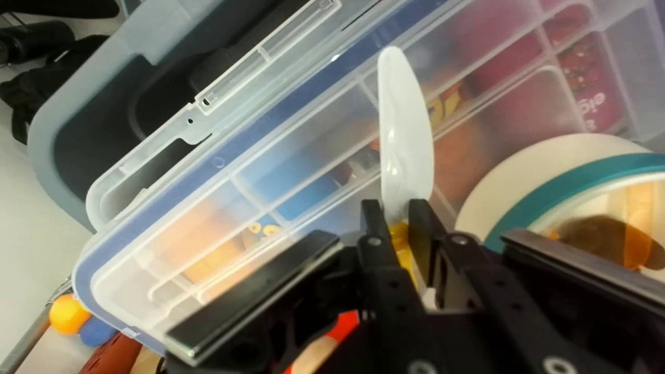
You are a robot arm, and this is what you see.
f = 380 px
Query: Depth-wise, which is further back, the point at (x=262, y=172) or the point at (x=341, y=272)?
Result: the point at (x=262, y=172)
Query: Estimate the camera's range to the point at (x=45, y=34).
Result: about 100.5 cm
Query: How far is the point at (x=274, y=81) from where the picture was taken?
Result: about 24.9 cm
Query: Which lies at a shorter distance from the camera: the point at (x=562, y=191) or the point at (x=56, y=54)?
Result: the point at (x=562, y=191)
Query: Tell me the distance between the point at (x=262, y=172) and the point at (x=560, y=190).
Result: about 14.5 cm
